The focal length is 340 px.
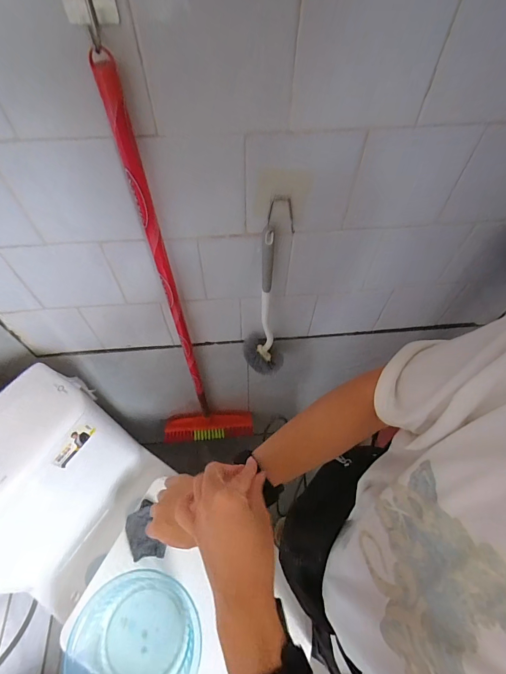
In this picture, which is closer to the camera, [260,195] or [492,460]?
[492,460]

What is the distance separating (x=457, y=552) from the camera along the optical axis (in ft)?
0.713

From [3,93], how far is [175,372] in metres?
0.654

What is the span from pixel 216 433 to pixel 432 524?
877mm

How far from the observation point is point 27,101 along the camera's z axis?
0.350 meters

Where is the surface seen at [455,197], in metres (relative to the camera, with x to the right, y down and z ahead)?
(0.300, -0.207, 0.495)

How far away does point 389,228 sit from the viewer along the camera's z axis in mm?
532

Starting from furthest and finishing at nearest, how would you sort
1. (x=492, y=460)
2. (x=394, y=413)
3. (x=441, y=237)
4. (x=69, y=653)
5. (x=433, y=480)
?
1. (x=69, y=653)
2. (x=441, y=237)
3. (x=394, y=413)
4. (x=433, y=480)
5. (x=492, y=460)

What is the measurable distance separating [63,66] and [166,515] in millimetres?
476

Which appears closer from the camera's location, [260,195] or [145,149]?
[145,149]

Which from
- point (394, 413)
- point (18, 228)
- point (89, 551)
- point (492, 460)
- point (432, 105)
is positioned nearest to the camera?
point (492, 460)

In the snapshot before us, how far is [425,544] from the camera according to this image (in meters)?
0.253

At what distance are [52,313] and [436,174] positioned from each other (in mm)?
679

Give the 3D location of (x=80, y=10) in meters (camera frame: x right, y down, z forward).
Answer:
(-0.150, -0.285, 0.293)

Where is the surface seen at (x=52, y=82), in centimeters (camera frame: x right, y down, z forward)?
(-20.3, -25.8, 33.9)

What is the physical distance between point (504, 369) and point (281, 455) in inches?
8.40

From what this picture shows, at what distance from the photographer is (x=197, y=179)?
17.23 inches

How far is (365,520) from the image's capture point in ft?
1.102

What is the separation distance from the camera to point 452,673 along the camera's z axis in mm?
202

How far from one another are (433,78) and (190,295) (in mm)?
458

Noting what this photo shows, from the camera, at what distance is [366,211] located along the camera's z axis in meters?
0.504

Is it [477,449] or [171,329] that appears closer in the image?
[477,449]

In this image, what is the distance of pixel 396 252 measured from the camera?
57.4 centimetres
